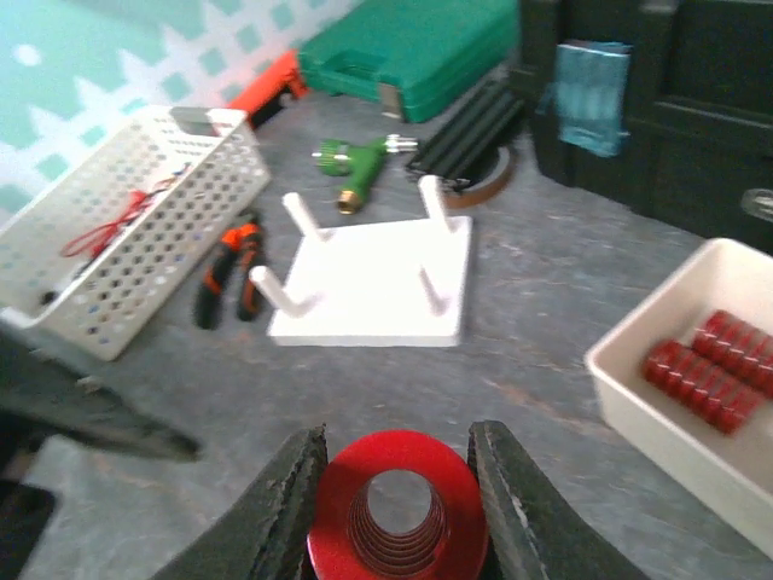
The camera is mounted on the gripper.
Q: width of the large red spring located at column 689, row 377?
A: That'd be about 2.7 centimeters.
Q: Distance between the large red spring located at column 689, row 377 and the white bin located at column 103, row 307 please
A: Estimated: 45.8 centimeters.
